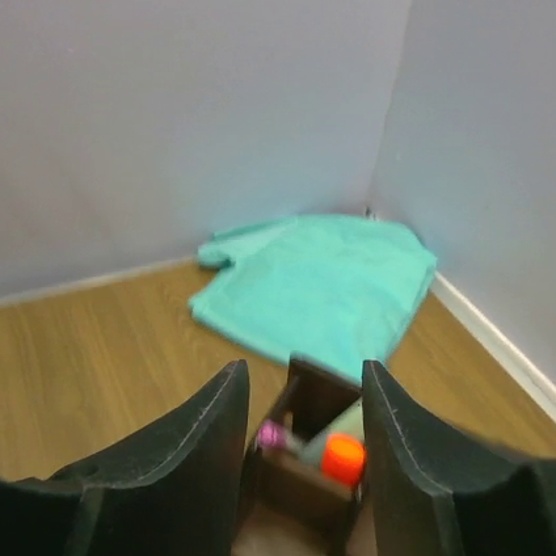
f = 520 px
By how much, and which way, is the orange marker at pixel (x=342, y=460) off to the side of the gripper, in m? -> Something like 0.018m to the right.
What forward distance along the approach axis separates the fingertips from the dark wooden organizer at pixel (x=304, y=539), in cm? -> Close to 3.4cm.
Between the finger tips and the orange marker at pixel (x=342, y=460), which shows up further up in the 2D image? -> In the 2D image, the finger tips appear further up.
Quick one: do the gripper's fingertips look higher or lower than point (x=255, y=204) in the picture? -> In the picture, the gripper's fingertips appear lower than point (x=255, y=204).
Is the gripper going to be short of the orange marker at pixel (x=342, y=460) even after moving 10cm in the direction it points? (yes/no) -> No.
